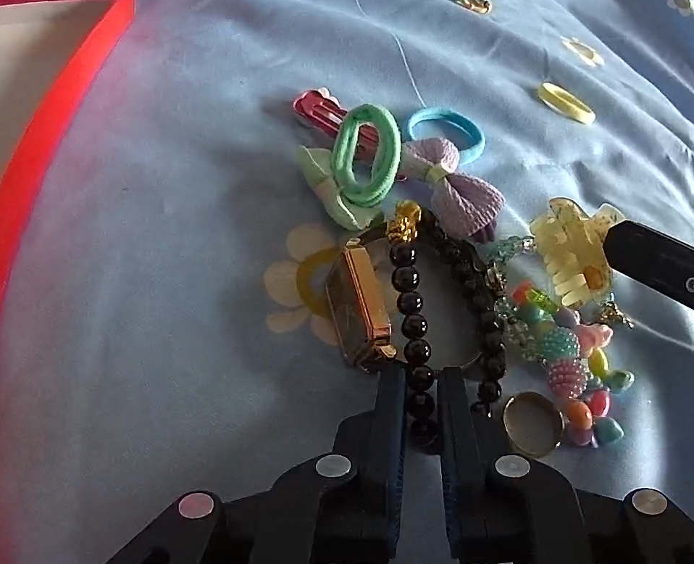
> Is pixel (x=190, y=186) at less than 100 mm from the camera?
no
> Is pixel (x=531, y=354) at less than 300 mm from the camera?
yes
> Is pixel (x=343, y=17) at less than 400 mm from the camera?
yes
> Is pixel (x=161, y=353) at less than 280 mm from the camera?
yes
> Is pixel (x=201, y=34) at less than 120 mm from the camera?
no
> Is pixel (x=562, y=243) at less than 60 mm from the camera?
no
